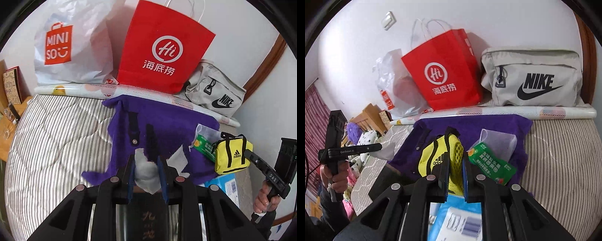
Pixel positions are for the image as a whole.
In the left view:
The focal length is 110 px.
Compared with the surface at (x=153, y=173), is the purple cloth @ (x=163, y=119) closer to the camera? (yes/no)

no

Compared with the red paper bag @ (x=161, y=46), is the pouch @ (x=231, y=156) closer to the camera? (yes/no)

yes

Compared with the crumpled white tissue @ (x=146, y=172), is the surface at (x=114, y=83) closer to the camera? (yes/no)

no

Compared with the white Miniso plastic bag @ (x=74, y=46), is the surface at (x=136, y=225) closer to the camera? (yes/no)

yes

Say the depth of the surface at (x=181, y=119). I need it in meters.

0.332 meters

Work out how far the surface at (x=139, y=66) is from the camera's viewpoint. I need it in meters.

0.293 meters

